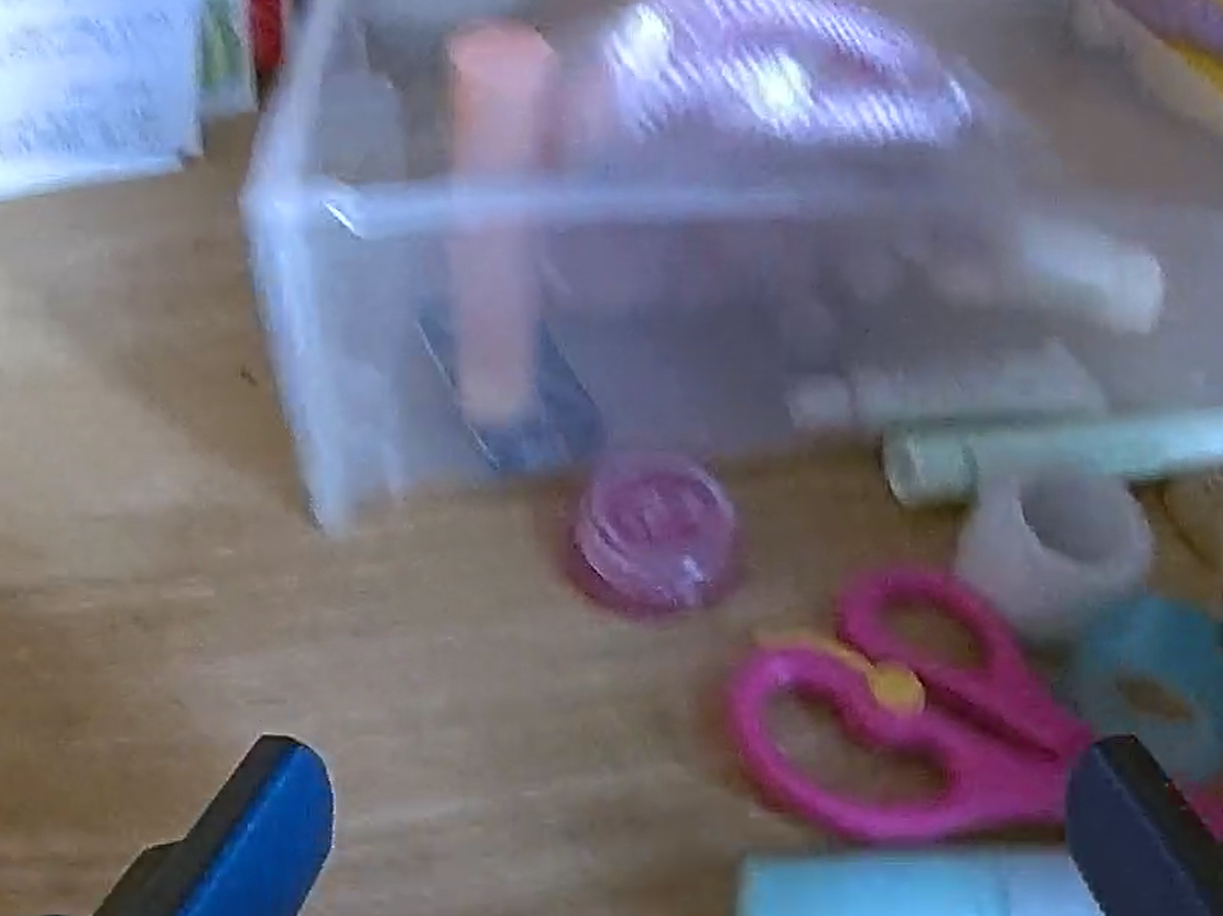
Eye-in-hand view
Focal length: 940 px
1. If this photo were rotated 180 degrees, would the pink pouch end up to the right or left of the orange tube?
Left.
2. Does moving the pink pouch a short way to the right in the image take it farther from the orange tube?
Yes.
